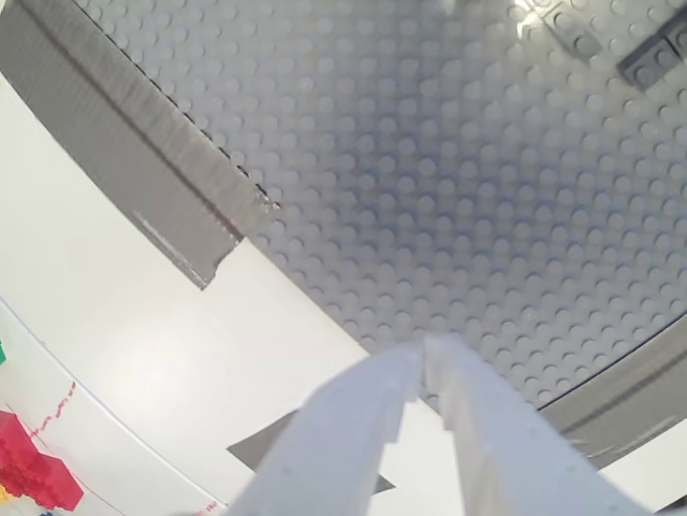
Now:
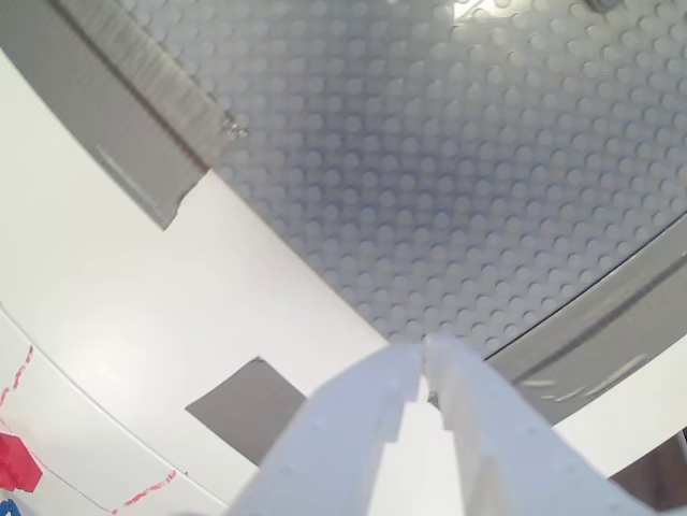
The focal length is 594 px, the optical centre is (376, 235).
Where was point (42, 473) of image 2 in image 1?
[83, 493]
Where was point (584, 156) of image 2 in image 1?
[621, 234]
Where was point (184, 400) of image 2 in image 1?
[224, 442]
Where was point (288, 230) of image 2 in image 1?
[324, 300]
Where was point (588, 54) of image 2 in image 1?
[629, 129]
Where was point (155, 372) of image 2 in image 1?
[198, 416]
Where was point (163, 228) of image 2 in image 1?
[201, 288]
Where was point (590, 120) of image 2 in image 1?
[629, 198]
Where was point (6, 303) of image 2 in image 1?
[50, 344]
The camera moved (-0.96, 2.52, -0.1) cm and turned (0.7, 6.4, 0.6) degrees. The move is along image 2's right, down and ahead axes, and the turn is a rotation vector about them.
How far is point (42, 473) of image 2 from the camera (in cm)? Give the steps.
Match in image 1: (83, 493)
Lens distortion: too large to triangulate
Estimated depth ≈ 27.3 cm
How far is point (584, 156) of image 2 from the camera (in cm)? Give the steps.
Match in image 1: (621, 234)
Lens distortion: too large to triangulate
Estimated depth ≈ 16.9 cm
